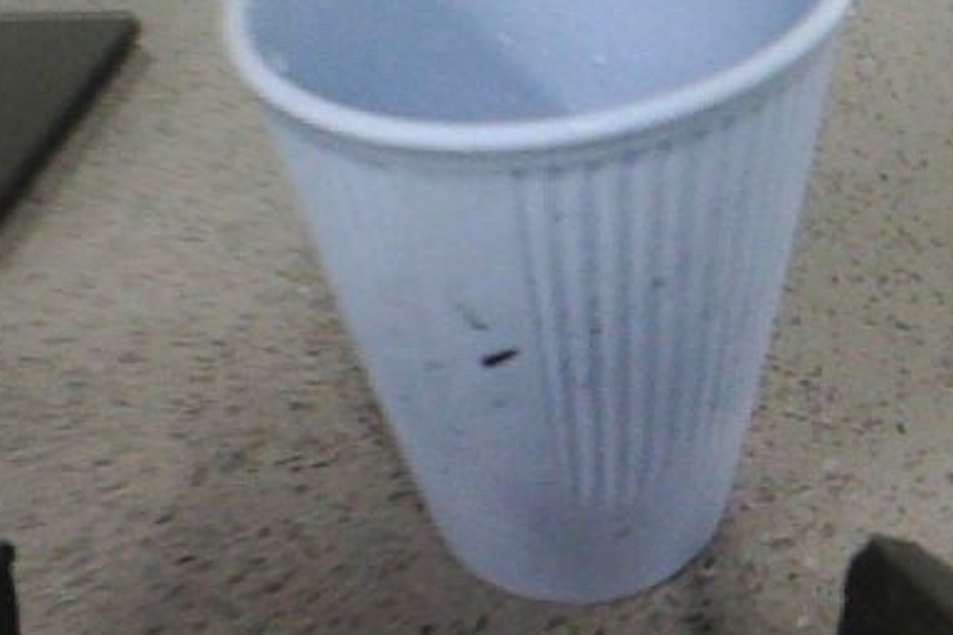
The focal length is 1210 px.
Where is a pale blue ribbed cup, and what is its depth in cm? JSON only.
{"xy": [539, 63], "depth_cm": 20.5}
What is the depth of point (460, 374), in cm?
16.5
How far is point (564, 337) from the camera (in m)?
0.156
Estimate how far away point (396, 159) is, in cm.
13.7
